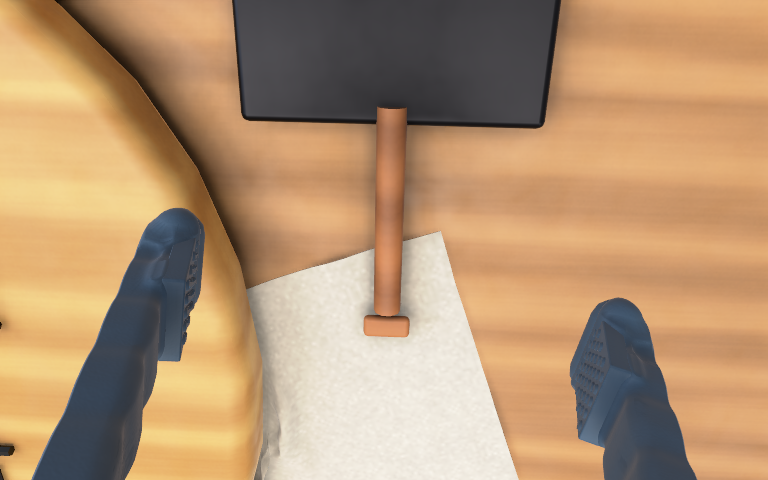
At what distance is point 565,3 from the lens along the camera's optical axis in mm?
266

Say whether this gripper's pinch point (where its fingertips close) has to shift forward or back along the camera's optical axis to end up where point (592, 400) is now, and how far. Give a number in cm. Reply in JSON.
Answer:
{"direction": "back", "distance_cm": 3.2}

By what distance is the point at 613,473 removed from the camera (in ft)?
0.409

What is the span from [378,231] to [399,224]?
1.2 cm

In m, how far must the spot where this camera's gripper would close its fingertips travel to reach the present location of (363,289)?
0.156

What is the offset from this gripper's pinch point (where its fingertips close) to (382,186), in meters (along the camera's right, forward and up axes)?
(-0.004, 0.109, 0.047)

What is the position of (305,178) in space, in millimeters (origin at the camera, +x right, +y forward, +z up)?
(-45, 306, 35)

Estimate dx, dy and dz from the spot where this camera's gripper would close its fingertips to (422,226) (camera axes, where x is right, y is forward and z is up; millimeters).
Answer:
(19, 138, 26)

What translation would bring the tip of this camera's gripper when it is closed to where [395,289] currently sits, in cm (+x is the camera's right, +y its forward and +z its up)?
(0.3, 13.3, -1.0)

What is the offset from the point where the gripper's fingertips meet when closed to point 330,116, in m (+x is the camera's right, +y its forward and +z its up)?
(-0.031, 0.101, 0.083)

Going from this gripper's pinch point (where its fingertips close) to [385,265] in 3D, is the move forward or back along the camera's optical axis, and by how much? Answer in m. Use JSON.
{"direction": "forward", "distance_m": 0.125}

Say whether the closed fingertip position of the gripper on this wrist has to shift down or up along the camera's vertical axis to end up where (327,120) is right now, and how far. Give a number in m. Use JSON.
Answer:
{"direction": "up", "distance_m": 0.081}

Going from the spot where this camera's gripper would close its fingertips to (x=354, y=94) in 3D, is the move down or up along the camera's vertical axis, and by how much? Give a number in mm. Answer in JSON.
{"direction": "up", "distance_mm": 93}

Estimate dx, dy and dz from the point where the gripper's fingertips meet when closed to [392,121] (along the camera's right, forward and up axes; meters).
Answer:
(0.001, 0.094, 0.078)

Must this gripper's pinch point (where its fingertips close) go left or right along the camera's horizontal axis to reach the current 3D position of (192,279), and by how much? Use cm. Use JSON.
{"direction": "left", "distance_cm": 5.7}

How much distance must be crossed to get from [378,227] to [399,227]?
1.2cm

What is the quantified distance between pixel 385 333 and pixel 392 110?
13.4 centimetres

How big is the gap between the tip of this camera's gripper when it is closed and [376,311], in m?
0.142

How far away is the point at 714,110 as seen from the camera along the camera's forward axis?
0.283 m

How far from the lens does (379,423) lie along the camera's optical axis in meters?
0.371
